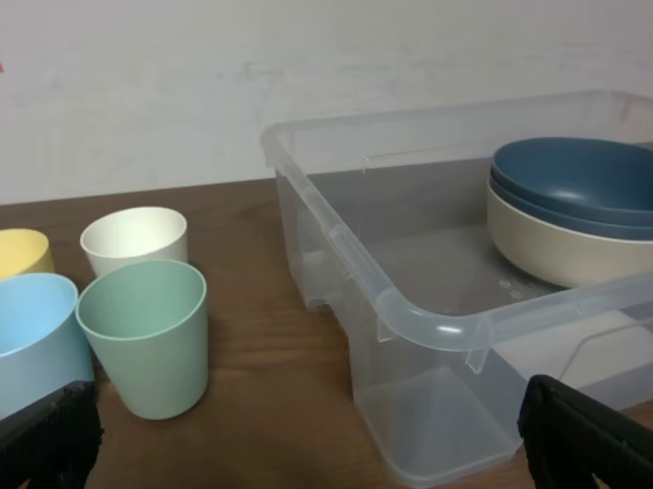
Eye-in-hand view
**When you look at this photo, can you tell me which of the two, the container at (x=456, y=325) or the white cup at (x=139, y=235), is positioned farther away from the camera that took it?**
The white cup is the farther one.

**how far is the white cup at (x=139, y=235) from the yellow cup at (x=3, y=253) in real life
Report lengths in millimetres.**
Close to 100 millimetres.

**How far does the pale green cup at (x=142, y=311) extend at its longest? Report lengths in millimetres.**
101 millimetres.

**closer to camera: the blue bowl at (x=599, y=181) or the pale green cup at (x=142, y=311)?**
Closer: the pale green cup

